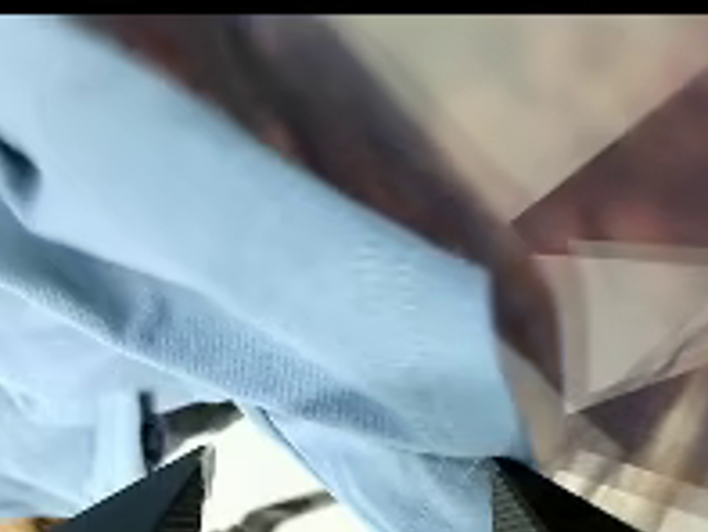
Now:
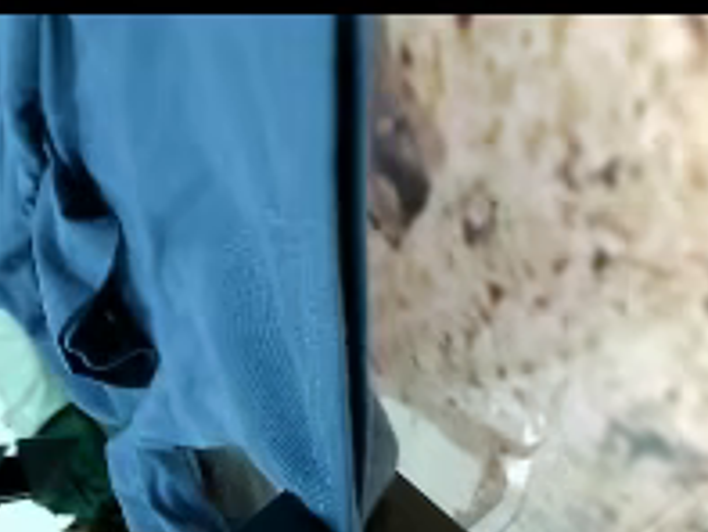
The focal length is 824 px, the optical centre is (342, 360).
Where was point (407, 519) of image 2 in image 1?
on the gripper
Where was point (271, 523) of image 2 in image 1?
on the gripper
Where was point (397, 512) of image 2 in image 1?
on the gripper
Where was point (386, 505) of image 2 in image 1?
on the gripper
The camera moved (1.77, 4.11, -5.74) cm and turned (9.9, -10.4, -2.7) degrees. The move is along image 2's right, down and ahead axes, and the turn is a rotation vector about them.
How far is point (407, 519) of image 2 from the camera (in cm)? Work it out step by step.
Match in image 1: it moves with the camera, so can't triangulate
Depth ≈ 15.4 cm
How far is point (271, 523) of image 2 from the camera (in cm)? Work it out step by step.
Match in image 1: it moves with the camera, so can't triangulate
Depth ≈ 15.1 cm
